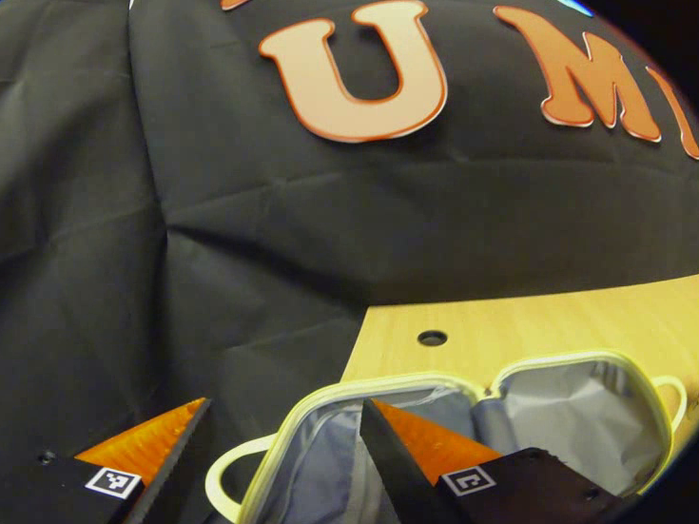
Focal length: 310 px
- depth check: the point at 427,467 beyond the wooden table seen at 533,323?
- no
- need distance the wooden table seen at 533,323 to the suitcase seen at 327,479
Report lengths in centimeters.
- Roughly 51.9 cm.
- The suitcase seen at 327,479 is how far from the camera, in centimeters?
- Estimated at 25.5 cm.
